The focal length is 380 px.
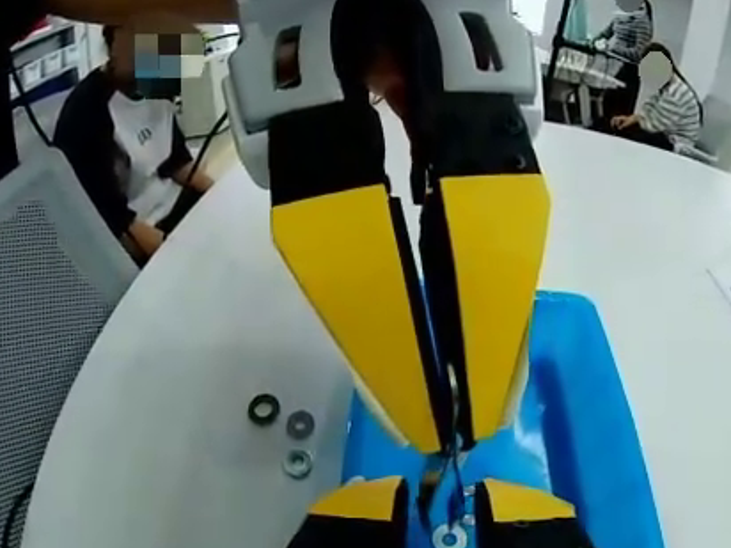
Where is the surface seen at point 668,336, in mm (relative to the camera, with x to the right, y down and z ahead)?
(229, 44, 216)

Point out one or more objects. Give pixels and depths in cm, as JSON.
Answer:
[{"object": "tweezers", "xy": [453, 394], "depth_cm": 6.1}, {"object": "silver washer", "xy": [449, 540], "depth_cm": 13.3}, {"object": "blue container", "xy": [586, 412], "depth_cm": 15.5}]

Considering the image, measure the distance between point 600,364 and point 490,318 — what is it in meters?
0.14

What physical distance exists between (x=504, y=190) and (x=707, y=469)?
0.23 meters

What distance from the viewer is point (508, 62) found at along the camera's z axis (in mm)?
74

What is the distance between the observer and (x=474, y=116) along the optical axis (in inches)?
2.73

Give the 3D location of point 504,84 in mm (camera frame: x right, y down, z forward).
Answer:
(28, -43, 72)

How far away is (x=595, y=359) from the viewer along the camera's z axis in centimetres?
15.9

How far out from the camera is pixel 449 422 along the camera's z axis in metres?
0.06

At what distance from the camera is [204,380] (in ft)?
0.71

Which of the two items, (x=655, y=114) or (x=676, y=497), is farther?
(x=655, y=114)

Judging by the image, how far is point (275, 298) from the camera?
10.66 inches

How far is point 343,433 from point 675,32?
4709 mm

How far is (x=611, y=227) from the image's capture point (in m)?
0.33

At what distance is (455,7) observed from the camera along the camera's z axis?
0.08 meters

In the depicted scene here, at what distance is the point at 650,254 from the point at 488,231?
1.153 ft

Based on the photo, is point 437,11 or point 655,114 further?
point 655,114

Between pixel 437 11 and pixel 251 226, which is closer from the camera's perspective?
pixel 437 11
